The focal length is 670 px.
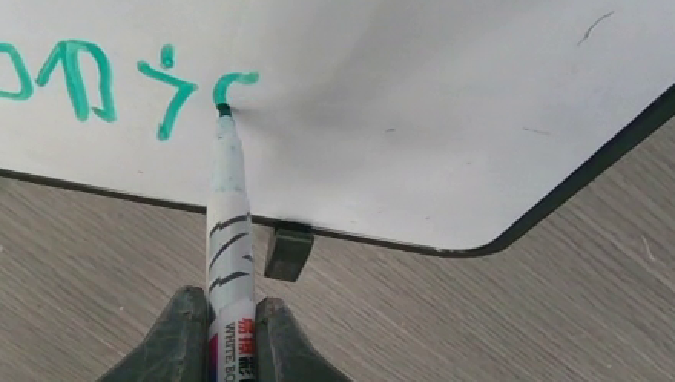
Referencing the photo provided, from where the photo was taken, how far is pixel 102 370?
0.280 metres

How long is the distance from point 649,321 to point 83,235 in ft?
0.783

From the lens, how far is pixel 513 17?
0.438 feet

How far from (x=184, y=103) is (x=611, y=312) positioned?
0.678ft

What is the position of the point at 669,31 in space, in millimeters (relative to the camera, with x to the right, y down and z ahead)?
(60, -29, 133)

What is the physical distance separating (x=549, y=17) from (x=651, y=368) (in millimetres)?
221

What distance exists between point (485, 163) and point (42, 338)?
203 millimetres

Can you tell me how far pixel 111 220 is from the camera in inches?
10.29

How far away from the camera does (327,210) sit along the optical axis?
0.736 feet

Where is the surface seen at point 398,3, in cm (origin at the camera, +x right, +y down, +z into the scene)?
(1.1, -3.6, 13.2)

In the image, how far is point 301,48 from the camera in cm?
14.7

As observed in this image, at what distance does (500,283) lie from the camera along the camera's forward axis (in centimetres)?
28.3

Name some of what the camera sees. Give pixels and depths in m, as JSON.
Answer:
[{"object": "white whiteboard marker", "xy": [232, 250], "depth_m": 0.135}]

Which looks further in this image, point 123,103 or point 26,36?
point 123,103

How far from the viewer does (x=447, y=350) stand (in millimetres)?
290

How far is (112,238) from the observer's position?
0.865ft

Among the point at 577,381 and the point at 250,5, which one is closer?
the point at 250,5

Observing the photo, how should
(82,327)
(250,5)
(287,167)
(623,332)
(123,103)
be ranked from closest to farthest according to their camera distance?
(250,5) < (123,103) < (287,167) < (82,327) < (623,332)
